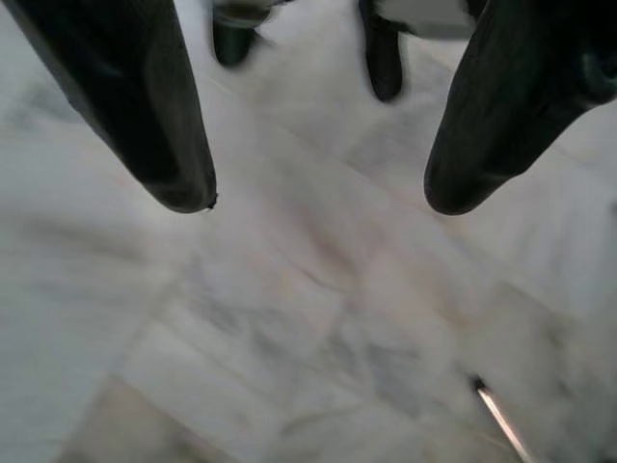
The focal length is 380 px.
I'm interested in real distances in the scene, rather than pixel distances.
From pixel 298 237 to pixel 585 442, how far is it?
841 mm

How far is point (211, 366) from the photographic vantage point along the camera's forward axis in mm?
633

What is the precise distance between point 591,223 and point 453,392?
0.463 m

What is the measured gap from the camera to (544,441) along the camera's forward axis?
2.756 ft

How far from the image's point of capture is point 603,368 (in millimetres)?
852

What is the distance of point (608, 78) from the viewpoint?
0.212 ft

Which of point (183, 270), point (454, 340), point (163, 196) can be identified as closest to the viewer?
point (163, 196)

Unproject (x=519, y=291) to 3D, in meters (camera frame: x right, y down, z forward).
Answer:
(0.436, 0.108, 0.781)

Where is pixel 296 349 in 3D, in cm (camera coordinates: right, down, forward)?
(-2.1, 19.1, 66.2)

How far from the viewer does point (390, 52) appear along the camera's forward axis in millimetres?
578

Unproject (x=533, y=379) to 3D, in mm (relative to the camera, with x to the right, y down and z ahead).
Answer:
(487, 302, 813)

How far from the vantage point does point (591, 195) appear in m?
0.790

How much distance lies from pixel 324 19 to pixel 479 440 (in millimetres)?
872

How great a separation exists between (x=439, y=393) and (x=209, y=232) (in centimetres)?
56.0

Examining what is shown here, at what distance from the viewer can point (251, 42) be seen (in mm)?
542

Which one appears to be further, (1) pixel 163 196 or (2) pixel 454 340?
(2) pixel 454 340

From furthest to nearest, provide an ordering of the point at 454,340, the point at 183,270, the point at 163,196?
the point at 454,340 > the point at 183,270 > the point at 163,196

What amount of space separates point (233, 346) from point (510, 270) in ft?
1.858

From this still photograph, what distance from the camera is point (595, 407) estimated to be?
2.825 ft

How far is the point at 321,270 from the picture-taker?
648mm

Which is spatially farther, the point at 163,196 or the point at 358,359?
the point at 358,359

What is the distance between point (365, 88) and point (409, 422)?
2.116 feet

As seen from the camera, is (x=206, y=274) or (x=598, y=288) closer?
(x=206, y=274)
